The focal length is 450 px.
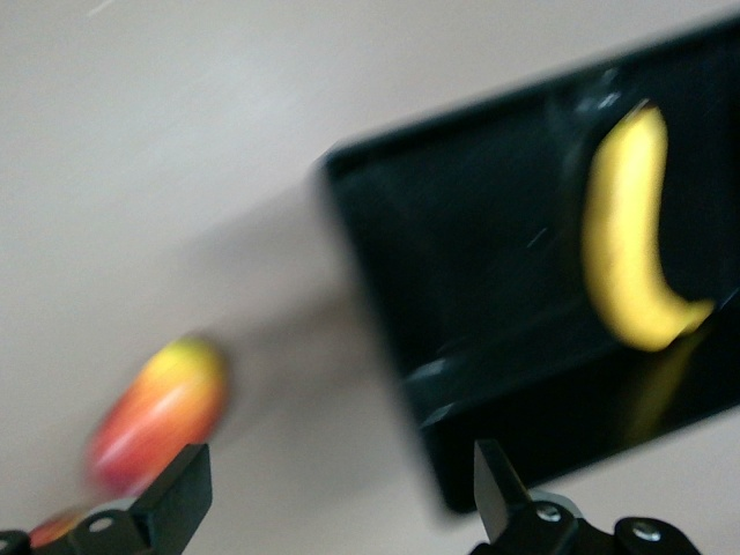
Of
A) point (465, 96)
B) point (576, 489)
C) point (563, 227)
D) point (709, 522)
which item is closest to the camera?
point (465, 96)

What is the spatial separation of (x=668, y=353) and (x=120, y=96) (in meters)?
0.442

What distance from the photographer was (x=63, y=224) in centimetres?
29.5

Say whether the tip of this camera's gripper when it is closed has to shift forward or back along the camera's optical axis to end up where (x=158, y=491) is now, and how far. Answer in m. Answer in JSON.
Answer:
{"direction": "back", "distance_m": 0.047}

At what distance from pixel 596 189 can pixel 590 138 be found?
0.053m

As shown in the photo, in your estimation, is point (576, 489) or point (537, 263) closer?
point (537, 263)

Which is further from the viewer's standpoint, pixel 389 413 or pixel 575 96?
pixel 389 413

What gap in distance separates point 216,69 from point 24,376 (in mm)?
254

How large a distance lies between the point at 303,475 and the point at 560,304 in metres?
0.256

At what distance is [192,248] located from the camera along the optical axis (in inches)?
12.29

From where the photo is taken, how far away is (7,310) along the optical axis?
304mm

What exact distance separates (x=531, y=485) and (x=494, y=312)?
0.419 ft

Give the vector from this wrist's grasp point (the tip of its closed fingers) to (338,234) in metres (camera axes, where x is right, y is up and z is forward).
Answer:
(-0.015, 0.097, 0.161)

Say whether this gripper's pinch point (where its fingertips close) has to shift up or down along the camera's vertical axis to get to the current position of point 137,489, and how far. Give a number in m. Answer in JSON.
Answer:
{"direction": "down", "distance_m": 0.074}

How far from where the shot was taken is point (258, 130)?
29.9 centimetres

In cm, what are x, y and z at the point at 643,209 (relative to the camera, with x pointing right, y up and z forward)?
(18.0, 4.9, 29.7)

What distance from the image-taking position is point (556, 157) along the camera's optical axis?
335mm

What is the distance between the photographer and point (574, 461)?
0.999 ft

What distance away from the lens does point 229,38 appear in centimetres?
28.3

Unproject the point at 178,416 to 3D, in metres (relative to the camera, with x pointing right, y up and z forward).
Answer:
(-0.127, -0.087, 0.290)

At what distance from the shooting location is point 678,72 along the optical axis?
32.9cm

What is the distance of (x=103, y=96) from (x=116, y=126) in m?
0.019

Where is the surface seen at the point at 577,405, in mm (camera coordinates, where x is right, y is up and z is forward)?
(159, -96, 347)

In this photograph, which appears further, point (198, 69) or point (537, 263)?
point (537, 263)

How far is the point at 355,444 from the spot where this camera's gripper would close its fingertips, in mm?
221

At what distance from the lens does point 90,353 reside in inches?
12.59

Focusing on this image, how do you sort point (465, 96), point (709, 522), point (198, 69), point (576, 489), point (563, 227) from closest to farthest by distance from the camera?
1. point (198, 69)
2. point (465, 96)
3. point (563, 227)
4. point (576, 489)
5. point (709, 522)
